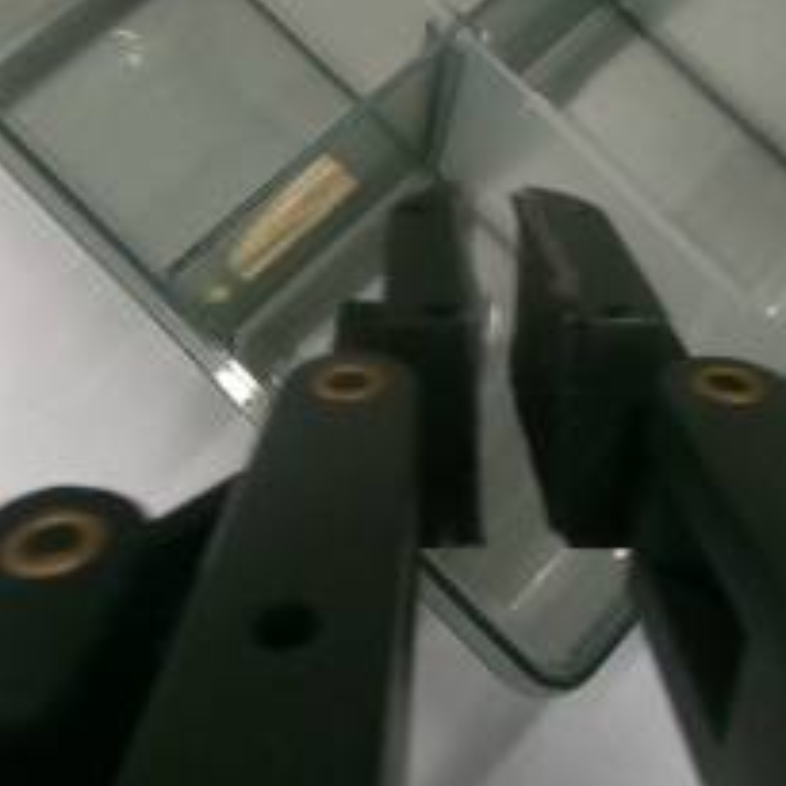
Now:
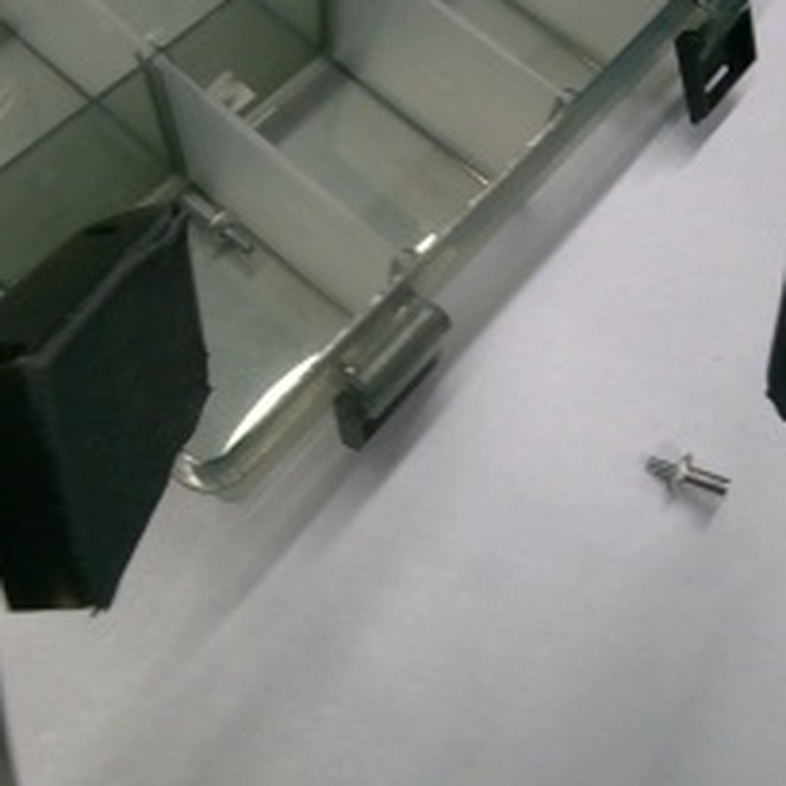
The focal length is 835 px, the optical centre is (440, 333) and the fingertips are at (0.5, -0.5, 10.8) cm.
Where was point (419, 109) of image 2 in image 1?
[733, 82]
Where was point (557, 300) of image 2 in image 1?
out of view
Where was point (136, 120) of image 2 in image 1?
[396, 108]
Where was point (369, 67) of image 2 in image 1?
[673, 19]
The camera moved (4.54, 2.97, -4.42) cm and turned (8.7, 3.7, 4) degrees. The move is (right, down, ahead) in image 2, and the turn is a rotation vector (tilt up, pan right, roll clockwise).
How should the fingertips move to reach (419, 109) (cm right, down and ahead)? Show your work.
In image 1: (733, 82)
Lens distortion: small
Corrected for the turn = (733, 82) rotated by (-8.7, -3.7, -4) degrees = (652, 202)
Disparity in x = 652 - 419 = 233 px
Pixels from centre = 652 - 440 = 212 px
Depth = (focal length · move right - pixels from centre · move ahead) / disparity = (835 · 4.54 - 212 · (-4.42)) / 233 = (3790.9 - (-937.04)) / 233 = 4727.94 / 233 = 20.3 cm
Right of the camera = (x - centre x) · depth / focal length = (419 - 440) · 20.3 / 835 = -0.5 cm
Down from the camera = (y - centre y) · depth / focal length = (109 - 333) · 20.3 / 835 = -5.4 cm
From the fingertips = (right, down, depth) - fingertips = (-0.5, -5.4, 20.3) - (0.5, -0.5, 10.8) = (-1.0, -4.9, 9.5) cm
Would closing now pinch that exact spot? no
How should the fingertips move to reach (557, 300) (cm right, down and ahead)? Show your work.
In image 1: out of view, so can't triangulate
Depth by eye ≈ 19.2 cm
Right of the camera = (x - centre x) · depth / focal length = (557 - 440) · 19.2 / 835 = 2.7 cm
Down from the camera = (y - centre y) · depth / focal length = (300 - 333) · 19.2 / 835 = -0.8 cm
From the fingertips = (right, down, depth) - fingertips = (2.7, -0.8, 19.2) - (0.5, -0.5, 10.8) = (2.2, -0.3, 8.4) cm
Would closing now pinch that exact spot? no
